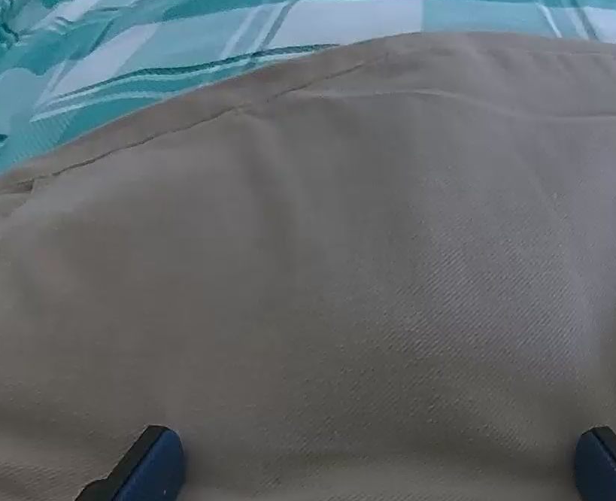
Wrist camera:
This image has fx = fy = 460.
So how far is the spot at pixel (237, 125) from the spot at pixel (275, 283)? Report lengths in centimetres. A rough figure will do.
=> 8
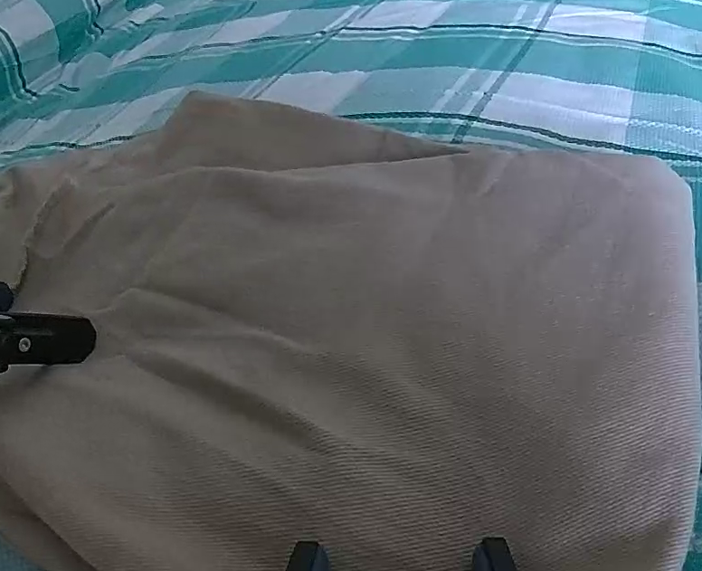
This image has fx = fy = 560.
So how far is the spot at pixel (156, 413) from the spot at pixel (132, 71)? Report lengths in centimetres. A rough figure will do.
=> 52
